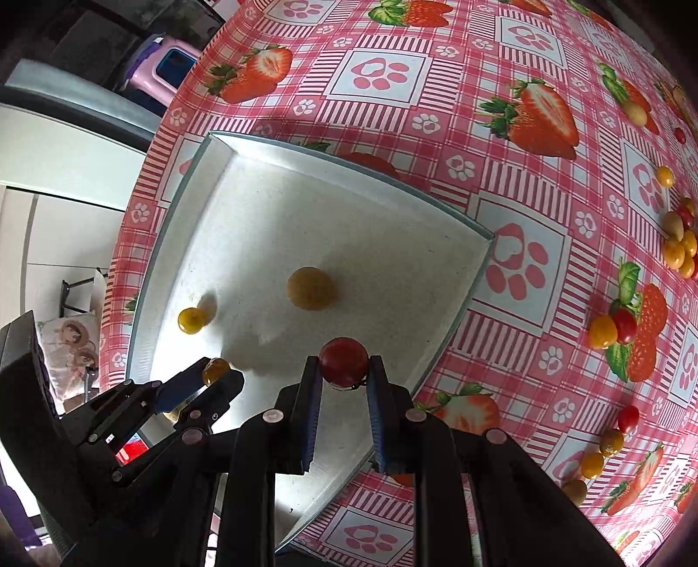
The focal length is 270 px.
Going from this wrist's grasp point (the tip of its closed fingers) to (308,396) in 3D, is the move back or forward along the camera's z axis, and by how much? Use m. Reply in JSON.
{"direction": "back", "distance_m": 0.040}

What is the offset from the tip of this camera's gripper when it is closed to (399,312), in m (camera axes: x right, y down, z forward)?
(0.032, -0.028, 0.024)

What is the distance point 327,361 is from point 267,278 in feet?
0.288

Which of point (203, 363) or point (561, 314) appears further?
point (203, 363)

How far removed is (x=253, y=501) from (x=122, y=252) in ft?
0.775

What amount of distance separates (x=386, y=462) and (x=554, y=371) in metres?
0.137

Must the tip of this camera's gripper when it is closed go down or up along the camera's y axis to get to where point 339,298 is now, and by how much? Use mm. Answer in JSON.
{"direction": "up", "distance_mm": 36}

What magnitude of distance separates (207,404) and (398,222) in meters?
0.157

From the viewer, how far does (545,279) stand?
0.129 meters

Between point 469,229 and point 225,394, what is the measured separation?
0.167 meters

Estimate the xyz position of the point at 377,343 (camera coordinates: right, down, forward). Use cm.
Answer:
(2.1, 2.7, 15.6)

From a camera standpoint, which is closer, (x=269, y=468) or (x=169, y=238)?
(x=269, y=468)

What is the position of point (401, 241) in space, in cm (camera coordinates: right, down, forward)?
(3.5, -3.3, 15.3)

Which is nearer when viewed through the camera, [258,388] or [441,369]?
[441,369]

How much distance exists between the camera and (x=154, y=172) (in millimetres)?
175

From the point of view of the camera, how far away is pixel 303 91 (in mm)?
175

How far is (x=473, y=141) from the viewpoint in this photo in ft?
0.459

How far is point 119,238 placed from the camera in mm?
168

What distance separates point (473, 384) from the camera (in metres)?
0.142

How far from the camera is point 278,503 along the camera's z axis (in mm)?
180

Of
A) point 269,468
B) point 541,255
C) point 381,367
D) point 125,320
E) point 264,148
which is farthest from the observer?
point 125,320

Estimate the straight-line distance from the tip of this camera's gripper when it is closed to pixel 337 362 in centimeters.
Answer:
2.0

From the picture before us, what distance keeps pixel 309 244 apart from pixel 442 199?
0.089m

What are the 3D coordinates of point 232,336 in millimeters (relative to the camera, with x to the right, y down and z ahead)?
(-81, 28, 185)

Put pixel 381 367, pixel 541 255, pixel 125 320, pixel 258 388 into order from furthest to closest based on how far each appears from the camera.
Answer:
1. pixel 125 320
2. pixel 258 388
3. pixel 541 255
4. pixel 381 367

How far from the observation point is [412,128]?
151 mm

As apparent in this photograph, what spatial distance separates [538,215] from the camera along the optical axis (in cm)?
12.9
